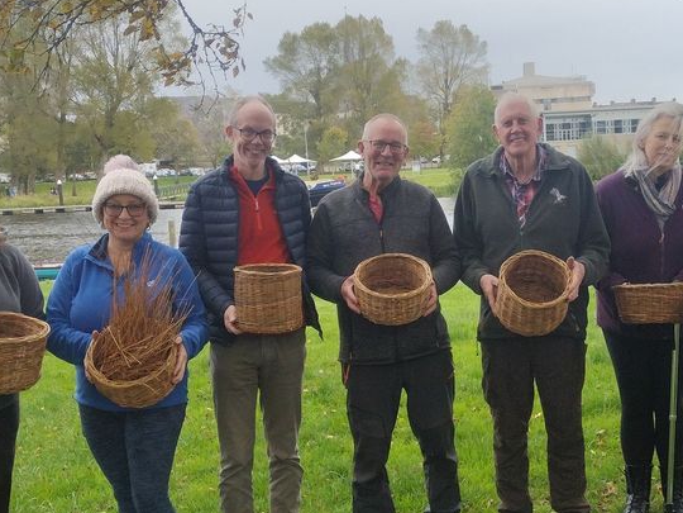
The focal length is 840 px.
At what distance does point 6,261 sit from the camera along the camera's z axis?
3762 mm

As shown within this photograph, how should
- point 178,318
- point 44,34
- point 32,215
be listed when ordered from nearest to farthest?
point 178,318, point 44,34, point 32,215

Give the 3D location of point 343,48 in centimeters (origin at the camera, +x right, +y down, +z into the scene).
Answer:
(24, -1244, 5114)

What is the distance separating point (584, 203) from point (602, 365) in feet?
12.3

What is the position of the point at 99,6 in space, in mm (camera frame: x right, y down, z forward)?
(-1618, -1678, 5890)

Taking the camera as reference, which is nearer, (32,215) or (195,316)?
(195,316)

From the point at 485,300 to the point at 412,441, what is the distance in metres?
2.24

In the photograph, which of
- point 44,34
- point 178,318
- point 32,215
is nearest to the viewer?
point 178,318

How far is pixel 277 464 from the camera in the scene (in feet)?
14.3

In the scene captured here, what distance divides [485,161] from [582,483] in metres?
1.74

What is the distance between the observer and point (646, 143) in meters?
4.31

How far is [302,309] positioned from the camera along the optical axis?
4058mm

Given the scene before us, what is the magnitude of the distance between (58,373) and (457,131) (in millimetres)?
35471

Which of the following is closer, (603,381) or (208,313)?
(208,313)

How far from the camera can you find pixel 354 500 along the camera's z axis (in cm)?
430

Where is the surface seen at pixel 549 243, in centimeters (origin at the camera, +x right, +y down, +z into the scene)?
(106, -6, 420)

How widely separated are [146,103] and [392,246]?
124 ft

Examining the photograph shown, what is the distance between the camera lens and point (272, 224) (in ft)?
13.9

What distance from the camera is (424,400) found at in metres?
4.24

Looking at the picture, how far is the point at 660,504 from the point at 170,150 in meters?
44.1

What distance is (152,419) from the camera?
12.4ft

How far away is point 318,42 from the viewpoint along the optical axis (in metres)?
51.0

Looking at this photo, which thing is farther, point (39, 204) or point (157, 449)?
point (39, 204)
